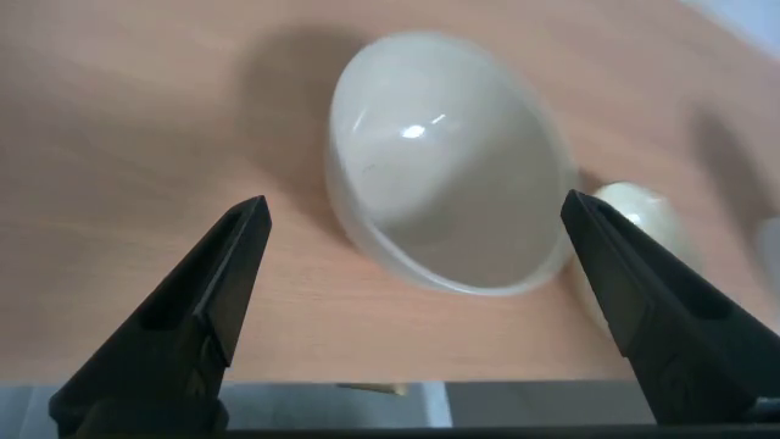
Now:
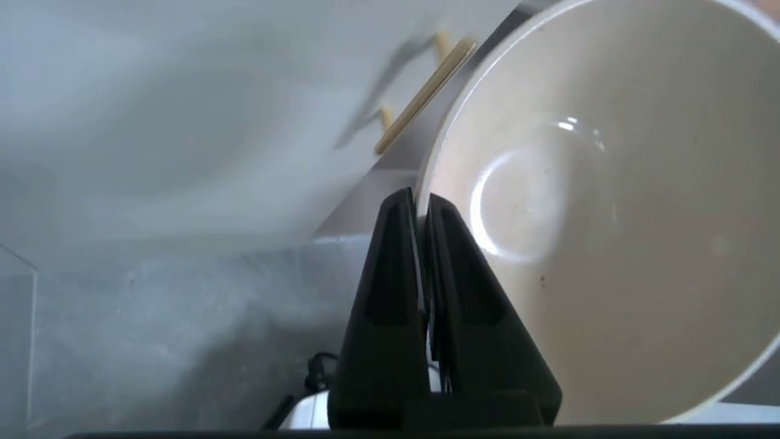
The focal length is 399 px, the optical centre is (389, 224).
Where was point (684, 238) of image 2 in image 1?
out of view
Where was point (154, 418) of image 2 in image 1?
out of view
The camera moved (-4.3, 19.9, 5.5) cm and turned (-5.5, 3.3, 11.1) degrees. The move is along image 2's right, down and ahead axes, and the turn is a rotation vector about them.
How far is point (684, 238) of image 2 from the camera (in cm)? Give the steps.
Same point in image 1: out of view, so can't triangulate
Depth ≈ 16.4 cm
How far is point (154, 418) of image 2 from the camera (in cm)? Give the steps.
Same point in image 1: out of view, so can't triangulate
Depth ≈ 67.6 cm
